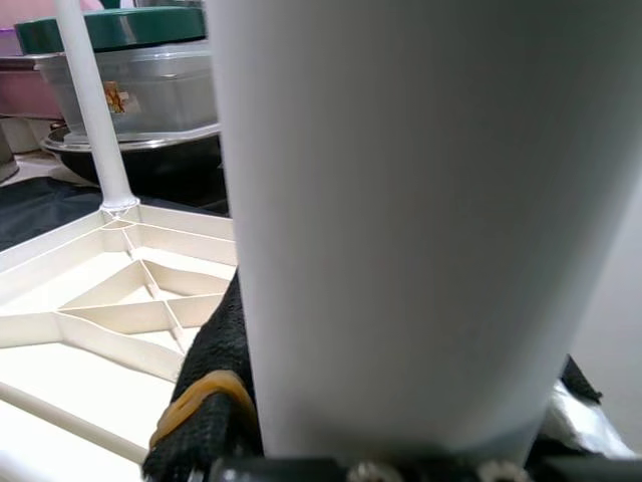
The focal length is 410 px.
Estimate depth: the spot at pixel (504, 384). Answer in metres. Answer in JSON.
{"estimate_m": 0.062}
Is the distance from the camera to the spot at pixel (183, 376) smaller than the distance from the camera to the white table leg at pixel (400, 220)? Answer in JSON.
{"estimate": false}
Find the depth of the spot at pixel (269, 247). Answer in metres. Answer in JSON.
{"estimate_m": 0.060}
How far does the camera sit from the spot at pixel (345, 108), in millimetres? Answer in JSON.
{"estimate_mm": 47}
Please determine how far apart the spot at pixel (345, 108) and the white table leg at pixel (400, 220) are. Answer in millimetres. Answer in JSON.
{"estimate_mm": 15}
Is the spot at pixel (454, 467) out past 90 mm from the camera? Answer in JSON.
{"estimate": false}
